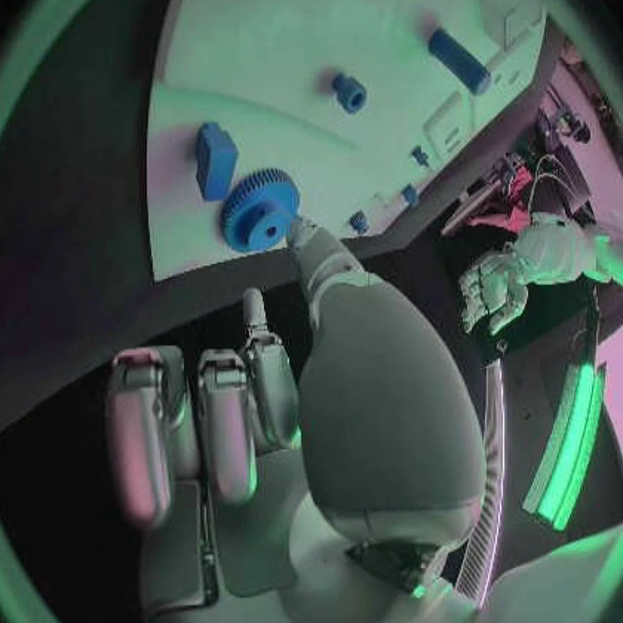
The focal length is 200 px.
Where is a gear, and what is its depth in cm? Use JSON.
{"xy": [261, 211], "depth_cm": 11.9}
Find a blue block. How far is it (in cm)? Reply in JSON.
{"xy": [215, 156], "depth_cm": 6.2}
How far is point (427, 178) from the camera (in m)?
0.26
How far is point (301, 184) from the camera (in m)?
0.14
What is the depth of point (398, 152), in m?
0.17
